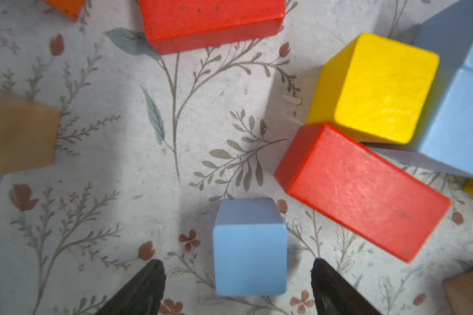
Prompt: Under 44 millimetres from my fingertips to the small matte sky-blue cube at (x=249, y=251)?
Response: Yes.

